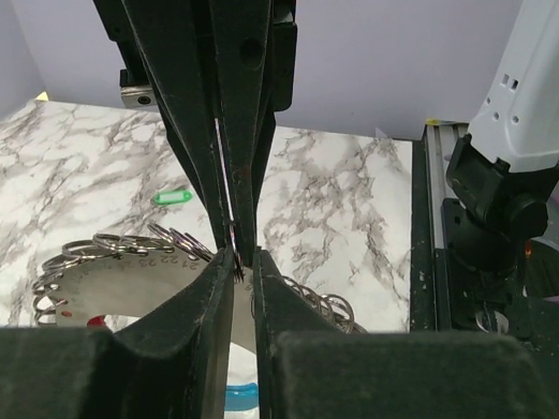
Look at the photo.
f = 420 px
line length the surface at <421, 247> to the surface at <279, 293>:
43 cm
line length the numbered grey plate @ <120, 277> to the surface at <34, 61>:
82 cm
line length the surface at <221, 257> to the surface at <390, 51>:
60 cm
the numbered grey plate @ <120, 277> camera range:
16 cm
